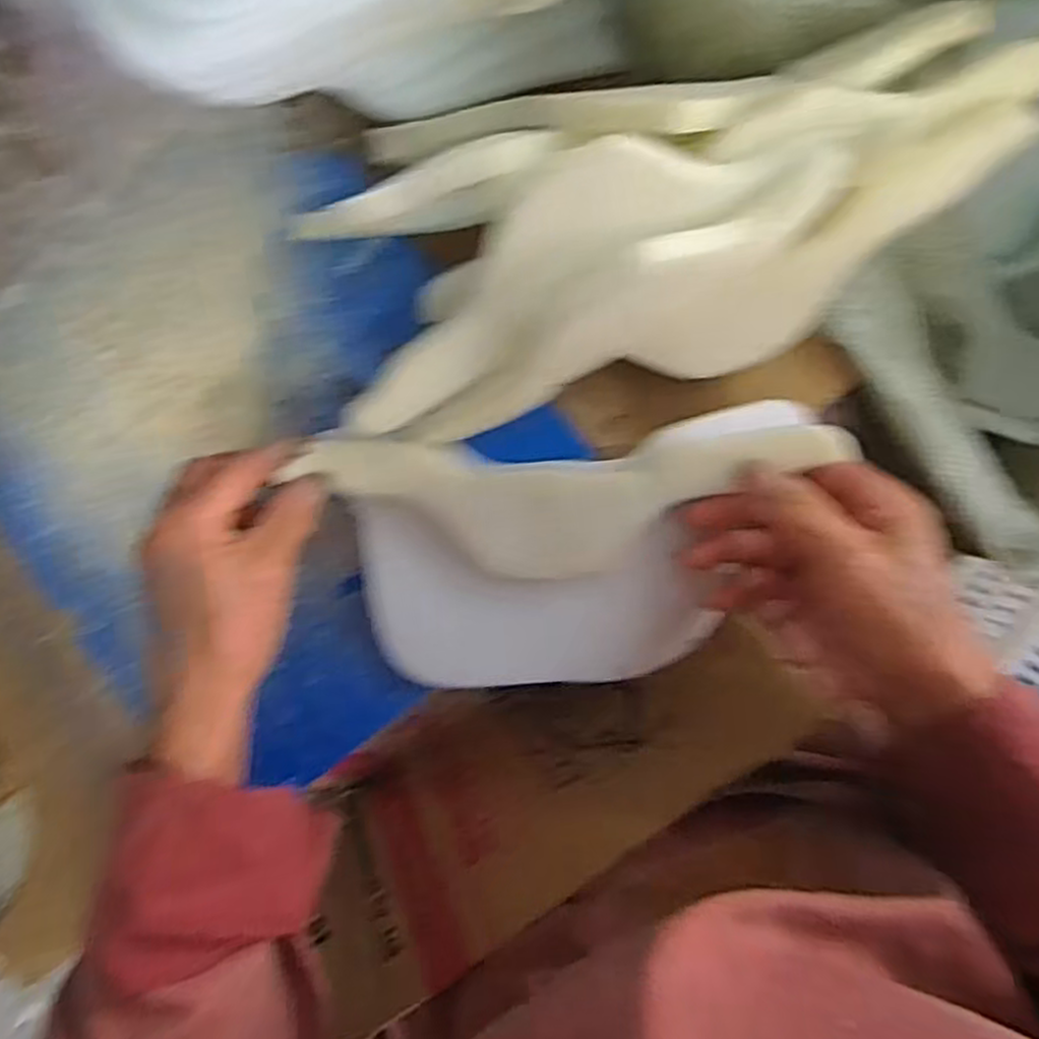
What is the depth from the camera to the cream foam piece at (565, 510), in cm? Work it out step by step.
Edge pixels: (275, 475), (859, 457)
Real span parallel to the image plane: about 29.0 cm
Span in the image = sqrt((859 - 275)^2 + (475 - 457)^2) = 584 px
Focal length: about 790 px
Depth = focal length * real span / span in the image = 790 * 29.0 / 584 = 39.2 cm
